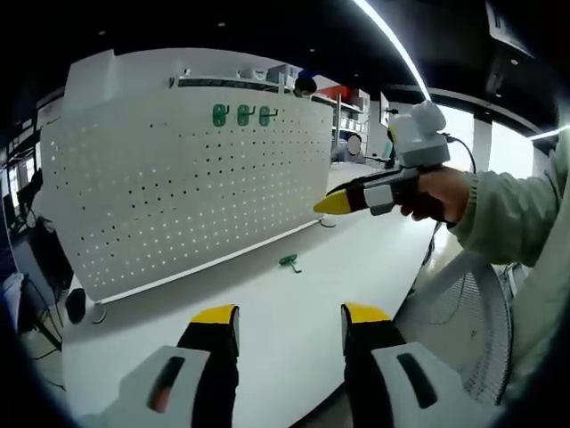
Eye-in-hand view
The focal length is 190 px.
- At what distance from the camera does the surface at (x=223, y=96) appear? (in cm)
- Depth: 28.2cm.
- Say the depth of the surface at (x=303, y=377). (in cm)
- About 18.6cm.
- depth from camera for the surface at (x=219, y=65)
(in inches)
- 81.2in or so.
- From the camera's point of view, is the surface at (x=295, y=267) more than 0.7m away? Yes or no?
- no
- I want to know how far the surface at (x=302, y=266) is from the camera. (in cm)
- The camera is 41.3cm from the surface at (x=302, y=266).
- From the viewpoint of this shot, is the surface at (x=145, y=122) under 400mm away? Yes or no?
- yes
